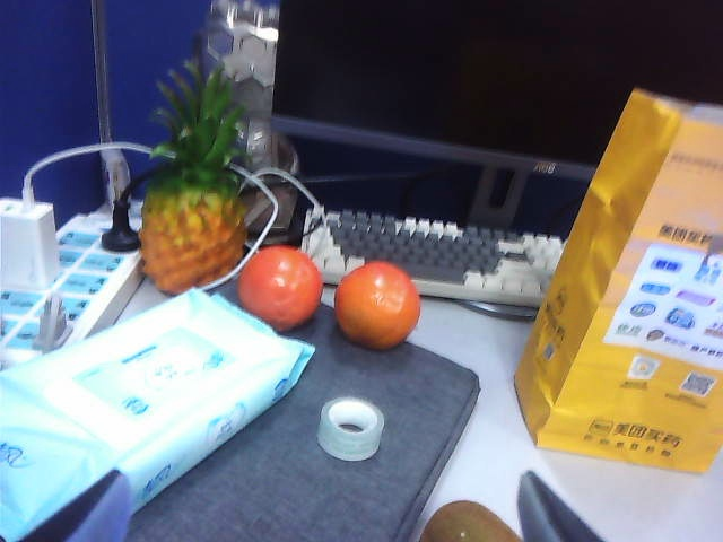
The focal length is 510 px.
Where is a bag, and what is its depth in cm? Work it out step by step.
Location: (618, 375)
Edge pixels: (619, 120), (619, 459)
Size in the image = 459 − 120 = 339 px
True size ≈ 27.4 cm
Depth = focal length × true size / size in the image = 510 × 27.4 / 339 = 41.2 cm
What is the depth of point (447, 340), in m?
0.548
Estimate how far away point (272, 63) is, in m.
0.528
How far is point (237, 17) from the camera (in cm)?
52.0
